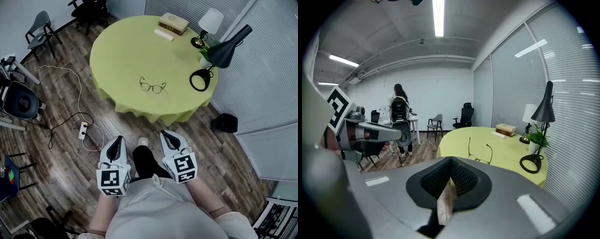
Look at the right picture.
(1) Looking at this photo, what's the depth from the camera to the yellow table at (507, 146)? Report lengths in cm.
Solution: 49.3 centimeters
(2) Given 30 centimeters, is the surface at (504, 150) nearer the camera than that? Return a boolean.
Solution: False
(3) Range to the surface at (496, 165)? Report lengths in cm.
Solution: 31.9 centimeters
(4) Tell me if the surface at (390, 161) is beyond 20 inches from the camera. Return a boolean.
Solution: True
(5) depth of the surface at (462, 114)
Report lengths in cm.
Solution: 267.9 centimeters
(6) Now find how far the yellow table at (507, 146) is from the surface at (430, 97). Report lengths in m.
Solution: 2.709 meters
